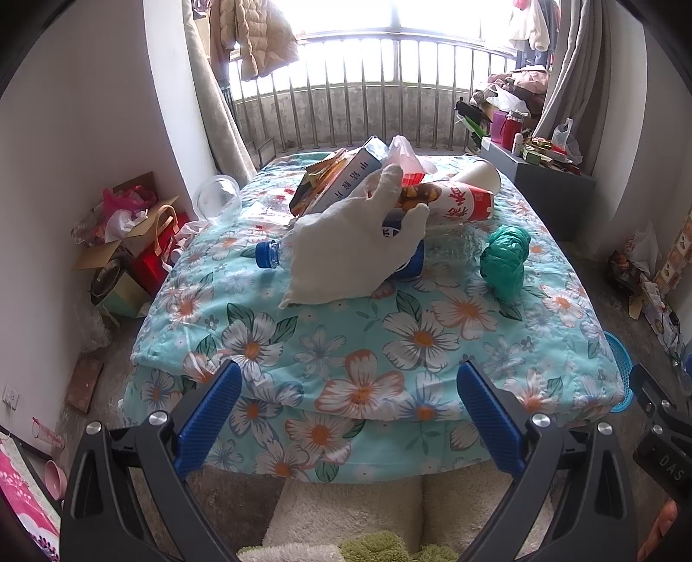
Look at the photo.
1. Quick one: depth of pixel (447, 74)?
148.5 centimetres.
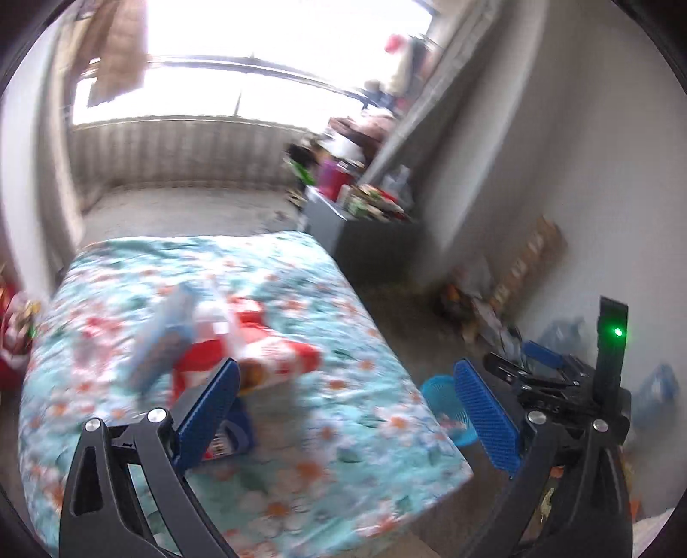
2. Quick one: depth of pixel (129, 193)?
144.2 centimetres.
